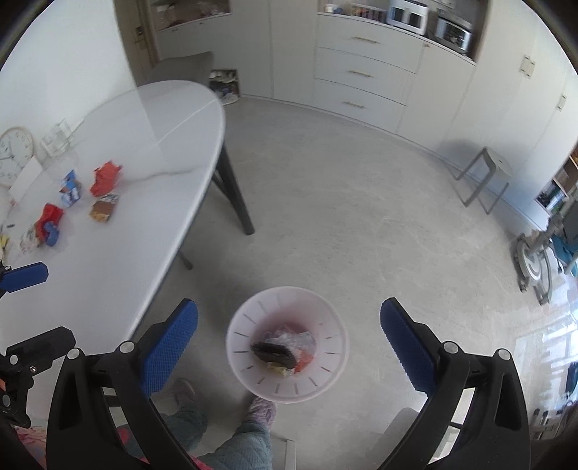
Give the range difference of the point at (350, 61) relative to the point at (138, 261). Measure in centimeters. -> 99.4 centimetres
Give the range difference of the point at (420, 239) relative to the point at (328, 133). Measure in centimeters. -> -47.8 centimetres
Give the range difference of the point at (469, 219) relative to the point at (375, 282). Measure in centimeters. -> 20.4 centimetres
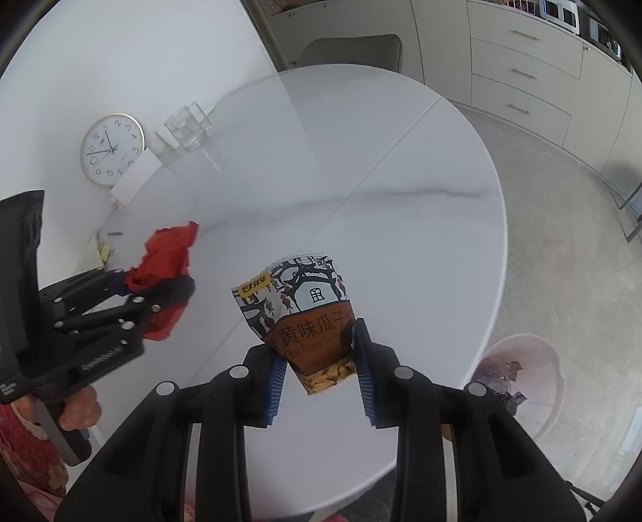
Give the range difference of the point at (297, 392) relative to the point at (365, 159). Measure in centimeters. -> -12.0 centimetres
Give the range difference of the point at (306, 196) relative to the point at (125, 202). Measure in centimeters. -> -25.7 centimetres
